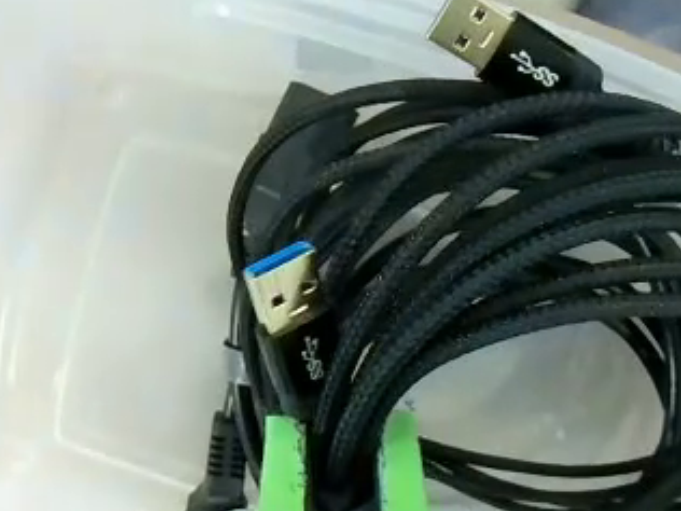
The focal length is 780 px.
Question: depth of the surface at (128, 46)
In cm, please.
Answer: approx. 23.9 cm

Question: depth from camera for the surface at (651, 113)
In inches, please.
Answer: approx. 5.4 in

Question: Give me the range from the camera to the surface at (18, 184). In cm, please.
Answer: approx. 24.7 cm

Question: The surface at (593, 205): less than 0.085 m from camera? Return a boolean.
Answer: false

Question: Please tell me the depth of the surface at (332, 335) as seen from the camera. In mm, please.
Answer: approx. 146 mm

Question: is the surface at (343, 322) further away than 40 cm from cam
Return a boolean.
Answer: false

